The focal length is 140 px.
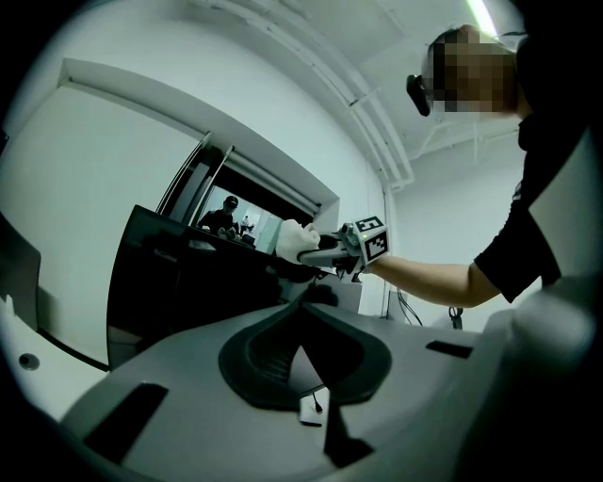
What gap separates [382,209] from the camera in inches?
65.78

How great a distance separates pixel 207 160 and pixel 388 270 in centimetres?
89.7

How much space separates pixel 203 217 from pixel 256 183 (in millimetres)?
348

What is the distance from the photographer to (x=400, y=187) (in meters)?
1.809

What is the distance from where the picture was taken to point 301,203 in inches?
38.02

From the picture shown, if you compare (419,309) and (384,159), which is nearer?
(419,309)

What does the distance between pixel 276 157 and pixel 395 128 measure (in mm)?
2110

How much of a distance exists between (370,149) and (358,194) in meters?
0.872

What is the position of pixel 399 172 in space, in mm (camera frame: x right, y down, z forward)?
(1487, -956, 1755)

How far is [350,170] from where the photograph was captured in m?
1.166

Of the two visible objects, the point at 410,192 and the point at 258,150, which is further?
the point at 410,192

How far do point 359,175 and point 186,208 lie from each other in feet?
4.676

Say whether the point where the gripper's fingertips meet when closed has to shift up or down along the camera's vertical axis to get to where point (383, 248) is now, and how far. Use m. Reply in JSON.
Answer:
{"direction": "up", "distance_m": 0.030}

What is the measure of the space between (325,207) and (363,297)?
77.6 cm

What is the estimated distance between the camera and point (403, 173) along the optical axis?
5.634 feet

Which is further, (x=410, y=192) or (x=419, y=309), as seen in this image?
(x=410, y=192)

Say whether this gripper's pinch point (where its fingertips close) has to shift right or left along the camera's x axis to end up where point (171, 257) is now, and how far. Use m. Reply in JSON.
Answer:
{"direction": "left", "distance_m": 0.194}

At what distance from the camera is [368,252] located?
0.261 m

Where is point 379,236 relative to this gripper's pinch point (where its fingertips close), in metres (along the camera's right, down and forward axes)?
(0.144, -0.053, 0.143)

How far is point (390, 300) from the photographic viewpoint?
0.842 m

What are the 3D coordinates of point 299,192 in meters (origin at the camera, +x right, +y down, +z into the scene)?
(-0.007, -0.300, 0.936)

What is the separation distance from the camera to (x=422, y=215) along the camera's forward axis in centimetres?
157.9

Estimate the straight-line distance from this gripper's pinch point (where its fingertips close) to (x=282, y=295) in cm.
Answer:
17.8

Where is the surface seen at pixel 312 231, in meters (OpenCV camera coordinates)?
(0.025, -0.012, 0.295)

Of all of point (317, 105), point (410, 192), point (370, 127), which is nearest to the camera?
point (317, 105)

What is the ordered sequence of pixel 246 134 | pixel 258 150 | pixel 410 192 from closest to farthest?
pixel 246 134
pixel 258 150
pixel 410 192

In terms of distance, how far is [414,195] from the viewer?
1736 millimetres
